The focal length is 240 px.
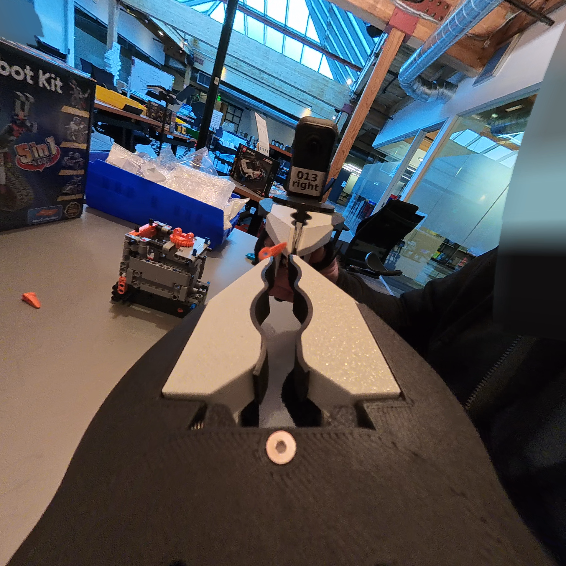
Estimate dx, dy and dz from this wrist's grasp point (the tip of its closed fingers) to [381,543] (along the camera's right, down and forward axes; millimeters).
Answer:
(16, 57, -114)

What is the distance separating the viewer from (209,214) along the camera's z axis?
1.590ft

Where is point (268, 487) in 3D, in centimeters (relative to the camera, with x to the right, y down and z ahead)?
(-0.3, 3.8, 4.4)

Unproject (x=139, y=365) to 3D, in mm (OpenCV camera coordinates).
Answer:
(-43, 25, 71)

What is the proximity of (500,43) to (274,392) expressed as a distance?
483.6 centimetres

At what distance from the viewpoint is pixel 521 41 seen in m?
2.61

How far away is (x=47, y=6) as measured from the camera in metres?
4.42

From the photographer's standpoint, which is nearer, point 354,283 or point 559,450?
point 559,450

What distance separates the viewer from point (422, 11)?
9.511ft

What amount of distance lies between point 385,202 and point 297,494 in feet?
17.55

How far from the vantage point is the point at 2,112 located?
0.27 meters

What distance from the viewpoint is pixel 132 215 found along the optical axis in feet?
1.63

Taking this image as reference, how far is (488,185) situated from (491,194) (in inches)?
6.00

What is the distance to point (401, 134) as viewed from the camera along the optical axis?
4.95 m

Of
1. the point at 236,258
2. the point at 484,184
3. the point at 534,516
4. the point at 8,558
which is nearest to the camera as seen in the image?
the point at 8,558

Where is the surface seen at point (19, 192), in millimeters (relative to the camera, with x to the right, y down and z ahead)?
(-361, -125, 326)

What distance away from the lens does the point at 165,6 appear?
4.95 meters

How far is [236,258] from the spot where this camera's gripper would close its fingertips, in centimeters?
43.0

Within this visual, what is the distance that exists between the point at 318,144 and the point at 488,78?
432.2 centimetres

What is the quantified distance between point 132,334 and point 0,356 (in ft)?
0.33

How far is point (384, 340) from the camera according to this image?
0.08 meters

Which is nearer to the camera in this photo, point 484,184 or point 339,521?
point 339,521

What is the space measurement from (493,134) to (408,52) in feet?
6.39

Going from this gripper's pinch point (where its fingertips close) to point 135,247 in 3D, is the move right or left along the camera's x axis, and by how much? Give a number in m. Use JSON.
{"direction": "left", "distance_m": 0.171}

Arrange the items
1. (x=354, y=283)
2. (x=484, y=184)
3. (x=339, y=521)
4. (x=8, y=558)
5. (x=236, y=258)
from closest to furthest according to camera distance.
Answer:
(x=339, y=521) < (x=8, y=558) < (x=354, y=283) < (x=236, y=258) < (x=484, y=184)

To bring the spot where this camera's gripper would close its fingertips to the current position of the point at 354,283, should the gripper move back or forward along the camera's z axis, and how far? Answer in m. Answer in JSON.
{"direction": "forward", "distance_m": 0.234}

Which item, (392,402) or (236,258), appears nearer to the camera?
(392,402)
